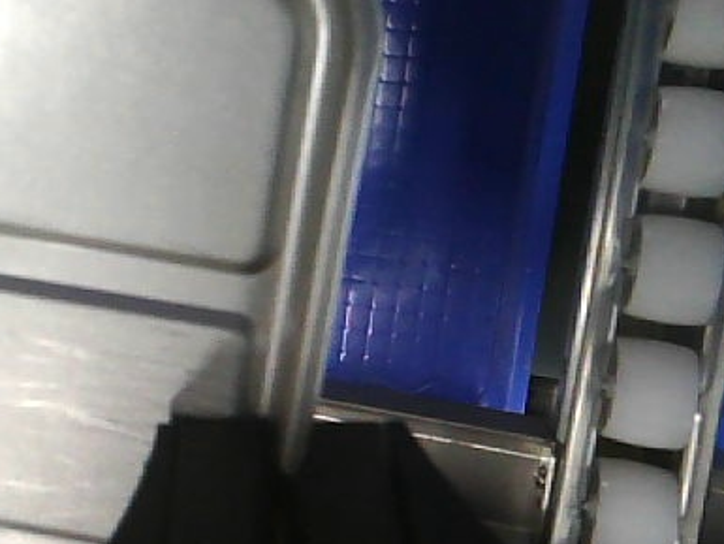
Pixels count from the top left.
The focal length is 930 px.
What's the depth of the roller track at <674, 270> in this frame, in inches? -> 10.2 in
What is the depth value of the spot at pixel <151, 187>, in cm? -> 11.7 cm
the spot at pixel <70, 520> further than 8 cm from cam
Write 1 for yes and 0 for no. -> 1
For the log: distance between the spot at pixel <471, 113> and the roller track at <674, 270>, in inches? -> 19.3 in
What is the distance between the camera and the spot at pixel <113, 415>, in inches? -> 4.9 in
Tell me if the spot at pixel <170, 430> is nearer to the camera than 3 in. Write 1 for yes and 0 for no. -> 0
